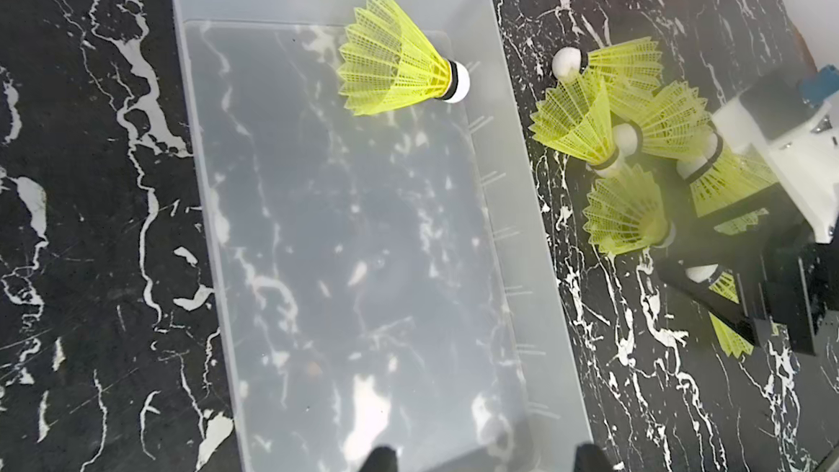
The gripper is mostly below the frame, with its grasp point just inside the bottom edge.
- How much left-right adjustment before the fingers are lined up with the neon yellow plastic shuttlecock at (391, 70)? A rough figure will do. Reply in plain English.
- 5 cm left.
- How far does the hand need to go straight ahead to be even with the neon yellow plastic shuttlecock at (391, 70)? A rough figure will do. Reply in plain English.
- Roughly 21 cm ahead of the tips.
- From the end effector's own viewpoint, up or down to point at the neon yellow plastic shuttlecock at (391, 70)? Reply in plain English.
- Up.
